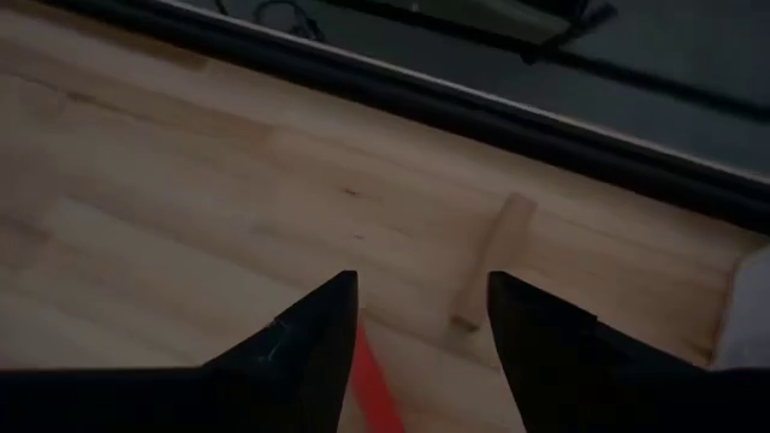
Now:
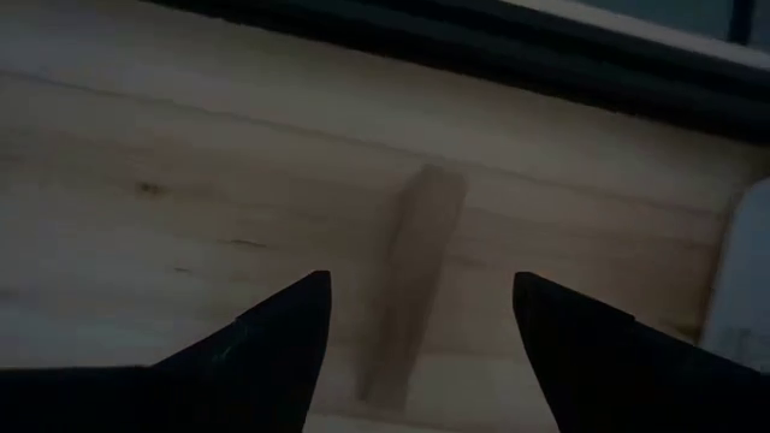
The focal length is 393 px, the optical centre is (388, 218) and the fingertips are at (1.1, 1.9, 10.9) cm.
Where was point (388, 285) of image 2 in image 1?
[475, 268]
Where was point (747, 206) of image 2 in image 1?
[746, 269]
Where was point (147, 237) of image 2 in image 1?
[344, 217]
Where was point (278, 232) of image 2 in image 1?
[416, 227]
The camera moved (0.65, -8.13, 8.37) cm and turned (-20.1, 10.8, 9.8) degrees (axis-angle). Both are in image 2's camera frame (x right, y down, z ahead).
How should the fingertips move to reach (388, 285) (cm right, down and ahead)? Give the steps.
Match in image 1: (475, 268)
Lens distortion: small
Without the rotation = (475, 268) rotated by (20.1, -10.8, -9.8) degrees = (395, 120)
Disparity in y = 120 - 285 = -165 px
Pixels from centre = 120 - 218 = -98 px
Depth = (focal length * move down - pixels from centre * move ahead) / disparity = (393 * (-8.13) - (-98) * 8.37) / (-165) = (-3195.09 - (-820.26)) / (-165) = -2374.83 / (-165) = 14.4 cm
Right of the camera = (x - centre x) * depth / focal length = (388 - 388) * 14.4 / 393 = 0.0 cm
Down from the camera = (y - centre y) * depth / focal length = (285 - 218) * 14.4 / 393 = 2.5 cm
From the fingertips = (right, down, depth) - fingertips = (0.0, 2.5, 14.4) - (1.1, 1.9, 10.9) = (-1.1, 0.6, 3.5) cm
Between the fingers? no
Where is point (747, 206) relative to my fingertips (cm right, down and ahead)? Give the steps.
Match in image 1: (746, 269)
Lens distortion: small
Without the rotation = (746, 269) rotated by (20.1, -10.8, -9.8) degrees = (632, 82)
Disparity in y = 82 - 206 = -124 px
Pixels from centre = 82 - 218 = -136 px
Depth = (focal length * move down - pixels from centre * move ahead) / disparity = (393 * (-8.13) - (-136) * 8.37) / (-124) = (-3195.09 - (-1138.32)) / (-124) = -2056.77 / (-124) = 16.6 cm
Right of the camera ≈ 15.4 cm
Down from the camera ≈ -0.5 cm
From the fingertips = (right, down, depth) - fingertips = (15.4, -0.5, 16.6) - (1.1, 1.9, 10.9) = (14.3, -2.4, 5.7) cm
Between the fingers? no
